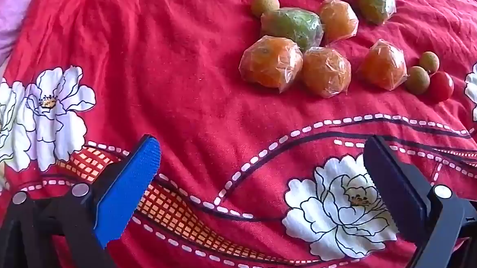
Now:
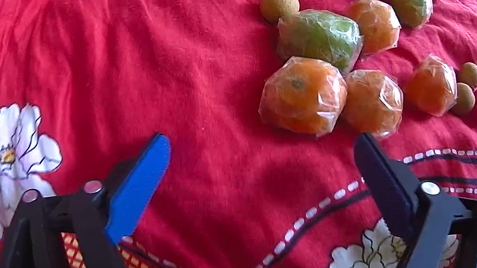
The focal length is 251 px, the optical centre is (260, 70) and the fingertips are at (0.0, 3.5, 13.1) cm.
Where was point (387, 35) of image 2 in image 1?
[344, 25]
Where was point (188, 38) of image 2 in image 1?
[197, 25]
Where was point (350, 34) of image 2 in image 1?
[310, 22]
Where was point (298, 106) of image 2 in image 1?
[264, 65]
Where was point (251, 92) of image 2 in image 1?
[237, 59]
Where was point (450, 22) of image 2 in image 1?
[414, 20]
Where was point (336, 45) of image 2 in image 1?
[298, 29]
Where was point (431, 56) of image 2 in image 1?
[379, 40]
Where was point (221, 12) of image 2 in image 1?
[222, 9]
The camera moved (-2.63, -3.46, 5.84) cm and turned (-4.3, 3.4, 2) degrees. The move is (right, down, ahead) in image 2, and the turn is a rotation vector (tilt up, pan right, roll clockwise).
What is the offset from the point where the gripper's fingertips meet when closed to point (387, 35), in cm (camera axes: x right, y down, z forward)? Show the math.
Same point in image 1: (344, 25)
Lens distortion: too large to triangulate
Estimated depth ≈ 15.7 cm
Right of the camera ≈ 8.8 cm
Down from the camera ≈ -2.4 cm
Offset = (right, down, depth) − fingertips = (8.8, -2.4, 15.7) − (0.0, 3.5, 13.1) = (8.8, -5.9, 2.6) cm
Would closing now pinch that exact spot? no
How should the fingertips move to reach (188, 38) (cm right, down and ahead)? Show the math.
Same point in image 1: (197, 25)
Lens distortion: small
Corrected for the turn = (197, 25) rotated by (4.3, -3.4, -2) degrees = (178, 7)
Shift in y = 7 − 38 = -31 px
Pixels from centre = 7 − 70 = -63 px
Depth = (focal length × move down − pixels from centre × move ahead) / shift = (251 × (-3.46) − (-63) × 5.84) / (-31) = (-868.46 − (-367.92)) / (-31) = -500.54 / (-31) = 16.1 cm
Right of the camera = (x − centre x) × depth / focal length = (188 − 260) × 16.1 / 251 = -4.6 cm
Down from the camera = (y − centre y) × depth / focal length = (38 − 70) × 16.1 / 251 = -2.1 cm
Offset = (right, down, depth) − fingertips = (-4.6, -2.1, 16.1) − (0.0, 3.5, 13.1) = (-4.6, -5.6, 3.0) cm
Would closing now pinch that exact spot? no
